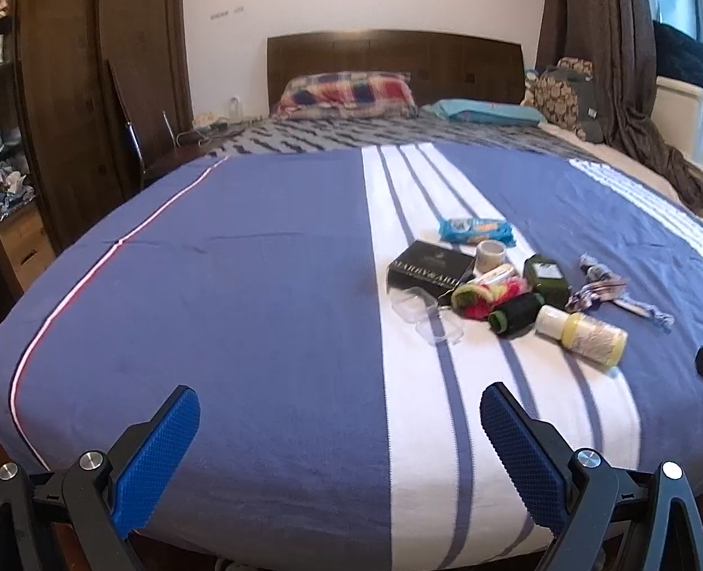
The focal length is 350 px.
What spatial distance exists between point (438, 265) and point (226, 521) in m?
0.300

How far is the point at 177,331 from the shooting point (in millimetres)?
296

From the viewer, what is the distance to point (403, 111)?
1411mm

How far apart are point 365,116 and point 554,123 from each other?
1013 mm

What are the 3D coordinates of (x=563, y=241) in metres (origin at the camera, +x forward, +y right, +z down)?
(0.411, 0.293, -0.062)

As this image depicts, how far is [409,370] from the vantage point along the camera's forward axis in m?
0.251

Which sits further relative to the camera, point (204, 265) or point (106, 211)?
point (106, 211)

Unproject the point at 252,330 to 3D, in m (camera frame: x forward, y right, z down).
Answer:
(0.297, -0.088, 0.040)

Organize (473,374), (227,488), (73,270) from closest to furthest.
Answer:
(227,488) → (473,374) → (73,270)

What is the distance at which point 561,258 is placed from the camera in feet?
1.221

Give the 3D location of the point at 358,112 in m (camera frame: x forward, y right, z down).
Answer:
(1.427, 0.035, -0.782)

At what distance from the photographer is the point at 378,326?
0.974 ft

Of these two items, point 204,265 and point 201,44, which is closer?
point 204,265

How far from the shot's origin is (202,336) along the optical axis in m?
0.290

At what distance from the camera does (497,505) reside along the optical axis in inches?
7.18

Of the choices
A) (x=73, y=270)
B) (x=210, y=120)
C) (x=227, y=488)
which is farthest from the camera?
(x=210, y=120)

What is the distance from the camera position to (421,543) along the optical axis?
0.191 m

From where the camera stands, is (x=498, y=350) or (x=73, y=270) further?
(x=73, y=270)

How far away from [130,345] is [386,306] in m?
0.251

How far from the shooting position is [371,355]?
267 millimetres

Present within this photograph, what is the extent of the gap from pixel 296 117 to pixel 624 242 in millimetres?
1412

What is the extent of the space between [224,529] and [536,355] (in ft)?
0.919

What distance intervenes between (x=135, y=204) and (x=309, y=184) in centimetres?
37.9
